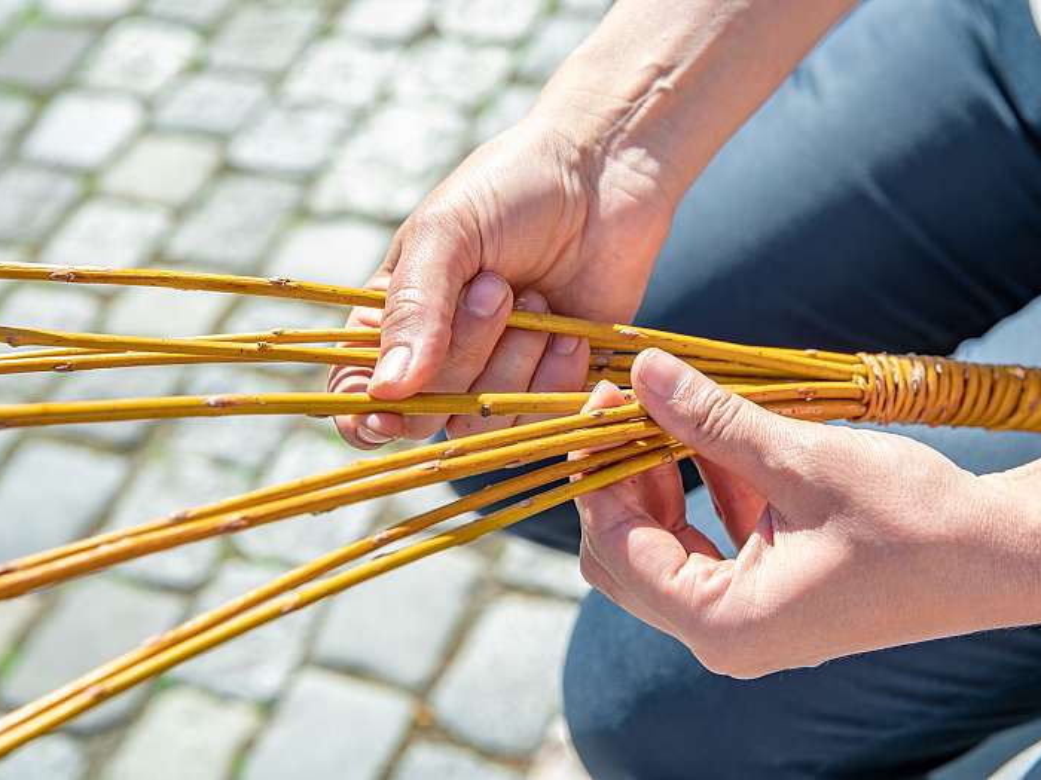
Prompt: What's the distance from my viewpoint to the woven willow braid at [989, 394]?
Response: Roughly 67.5cm.

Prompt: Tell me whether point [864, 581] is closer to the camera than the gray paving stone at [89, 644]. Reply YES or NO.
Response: YES.

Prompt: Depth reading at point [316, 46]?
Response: Roughly 127.7cm.

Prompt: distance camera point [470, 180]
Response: Roughly 68.9cm.

